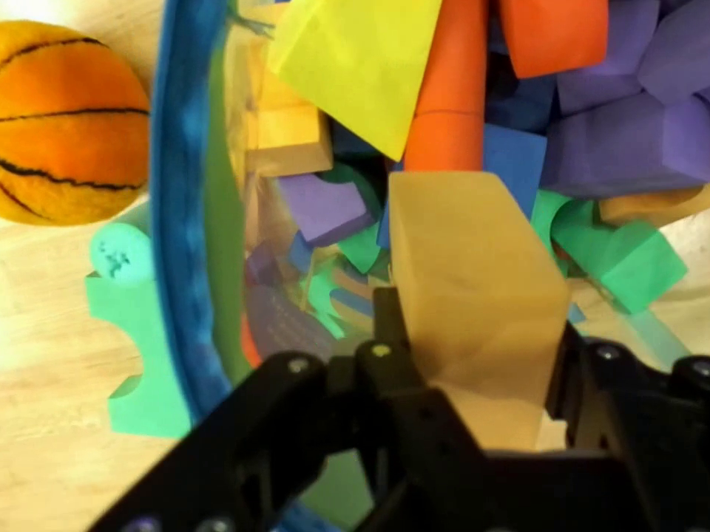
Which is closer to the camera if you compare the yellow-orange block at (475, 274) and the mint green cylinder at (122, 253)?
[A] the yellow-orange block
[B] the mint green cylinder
[A]
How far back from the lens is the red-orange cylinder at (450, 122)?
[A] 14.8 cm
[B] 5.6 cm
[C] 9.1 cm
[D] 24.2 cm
[D]
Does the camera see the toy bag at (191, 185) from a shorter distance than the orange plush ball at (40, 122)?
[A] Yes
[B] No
[A]
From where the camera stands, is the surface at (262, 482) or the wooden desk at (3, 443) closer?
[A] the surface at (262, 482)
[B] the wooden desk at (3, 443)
[A]
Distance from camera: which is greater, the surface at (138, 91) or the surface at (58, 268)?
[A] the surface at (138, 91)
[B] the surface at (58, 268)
[B]
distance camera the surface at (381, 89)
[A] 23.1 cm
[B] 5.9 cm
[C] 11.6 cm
[A]
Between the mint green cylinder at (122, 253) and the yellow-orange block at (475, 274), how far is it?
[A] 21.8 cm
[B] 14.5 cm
[A]
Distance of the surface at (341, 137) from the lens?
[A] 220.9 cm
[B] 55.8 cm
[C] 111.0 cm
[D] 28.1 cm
[D]
